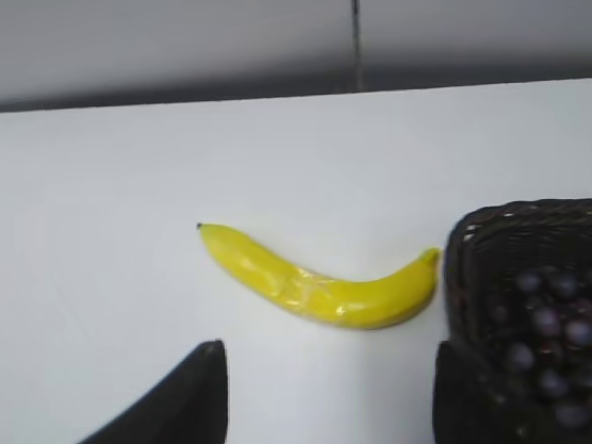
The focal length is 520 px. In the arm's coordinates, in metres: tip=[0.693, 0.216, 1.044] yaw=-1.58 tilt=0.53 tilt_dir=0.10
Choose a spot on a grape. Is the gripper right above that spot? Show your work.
Grape: at (568, 341)
Going straight down, the gripper lands at: (346, 343)
Offset right in the picture ≈ 0.155 m
Offset up in the picture ≈ 0.004 m
Picture right, in the arm's axes = (cos(yaw), sin(yaw)) = (cos(-1.58), sin(-1.58)) = (-0.009, -1.000)
Picture up, in the arm's axes = (-sin(yaw), cos(yaw)) = (1.000, -0.009)
Move = offset right * picture right + offset up * picture up = 0.155 * (-0.009, -1.000) + 0.004 * (1.000, -0.009) = (0.003, -0.155) m
Goal = tip + move = (0.693, 0.216) + (0.003, -0.155) = (0.696, 0.061) m
Length of the move = sqrt(0.003^2 + (-0.155)^2) = 0.155 m
Lined up (within 0.02 m)? 0.155 >= 0.02, so no
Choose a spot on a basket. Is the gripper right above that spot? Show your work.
Basket: at (462, 239)
Going straight down, the gripper lands at: (346, 343)
Offset right in the picture ≈ 0.074 m
Offset up in the picture ≈ 0.068 m
Picture right, in the arm's axes = (cos(yaw), sin(yaw)) = (cos(-1.58), sin(-1.58)) = (-0.009, -1.000)
Picture up, in the arm's axes = (-sin(yaw), cos(yaw)) = (1.000, -0.009)
Move = offset right * picture right + offset up * picture up = 0.074 * (-0.009, -1.000) + 0.068 * (1.000, -0.009) = (0.067, -0.075) m
Goal = tip + move = (0.693, 0.216) + (0.067, -0.075) = (0.760, 0.141) m
Length of the move = sqrt(0.067^2 + (-0.075)^2) = 0.101 m
Lined up (within 0.02 m)? 0.101 >= 0.02, so no
